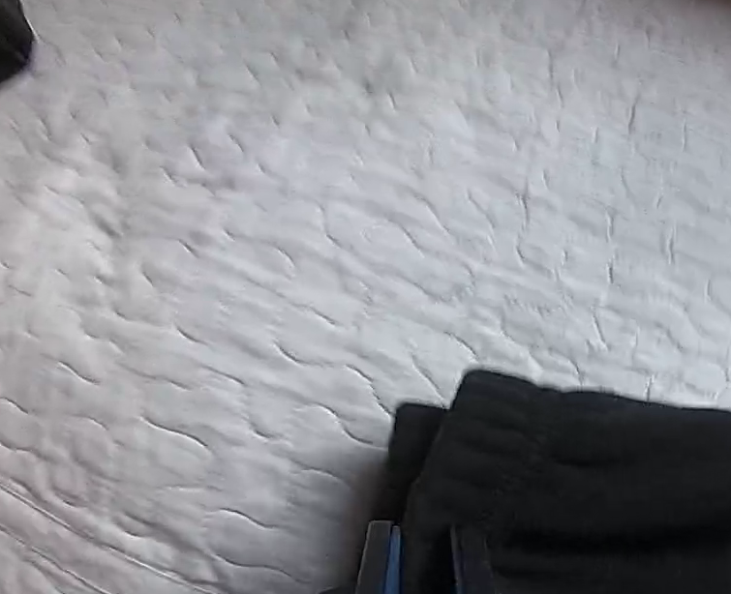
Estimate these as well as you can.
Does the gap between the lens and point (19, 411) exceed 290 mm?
no

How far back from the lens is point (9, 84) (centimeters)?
~26.7 cm

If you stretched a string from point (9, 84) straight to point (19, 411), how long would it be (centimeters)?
~18.3 cm

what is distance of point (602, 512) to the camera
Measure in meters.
~0.151 m

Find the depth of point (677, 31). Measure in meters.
~0.278 m

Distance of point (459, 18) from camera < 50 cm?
yes

